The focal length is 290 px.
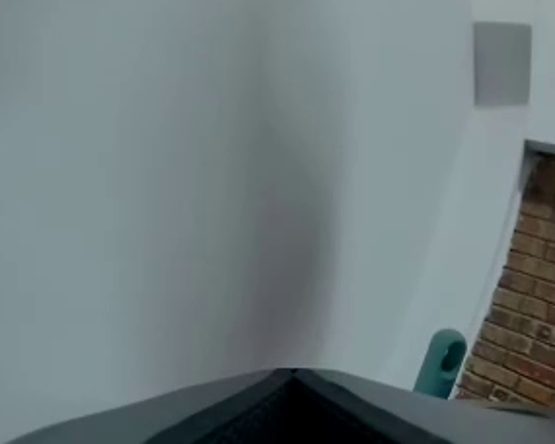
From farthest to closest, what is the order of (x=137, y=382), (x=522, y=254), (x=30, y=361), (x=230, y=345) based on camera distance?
1. (x=522, y=254)
2. (x=230, y=345)
3. (x=137, y=382)
4. (x=30, y=361)

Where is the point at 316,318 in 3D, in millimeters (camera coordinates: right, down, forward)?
(51, 128, 375)

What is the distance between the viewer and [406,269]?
596mm

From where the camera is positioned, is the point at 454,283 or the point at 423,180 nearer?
the point at 423,180

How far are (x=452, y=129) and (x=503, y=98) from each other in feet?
0.74

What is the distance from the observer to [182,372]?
0.783ft

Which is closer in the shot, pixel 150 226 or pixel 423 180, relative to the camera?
pixel 150 226

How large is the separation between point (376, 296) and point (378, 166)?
0.822 feet

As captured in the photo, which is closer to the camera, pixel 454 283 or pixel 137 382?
pixel 137 382

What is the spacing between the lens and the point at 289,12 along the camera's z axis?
0.720ft

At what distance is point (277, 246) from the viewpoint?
0.936ft

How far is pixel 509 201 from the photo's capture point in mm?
630

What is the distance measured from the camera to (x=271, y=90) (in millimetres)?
231

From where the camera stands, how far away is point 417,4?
0.37 m

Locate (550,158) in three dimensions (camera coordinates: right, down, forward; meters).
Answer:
(0.831, -0.200, 0.695)

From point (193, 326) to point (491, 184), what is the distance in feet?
2.54

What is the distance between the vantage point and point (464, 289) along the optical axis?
0.67 m

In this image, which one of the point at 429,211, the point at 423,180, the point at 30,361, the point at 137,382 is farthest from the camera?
the point at 429,211

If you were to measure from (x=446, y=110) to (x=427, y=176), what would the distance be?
15.7cm

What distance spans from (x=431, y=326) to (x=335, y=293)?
0.48 m

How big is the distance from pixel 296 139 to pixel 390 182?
0.744ft

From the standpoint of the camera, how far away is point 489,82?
640mm

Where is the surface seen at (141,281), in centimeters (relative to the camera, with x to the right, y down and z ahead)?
(-9.6, 4.1, 19.5)
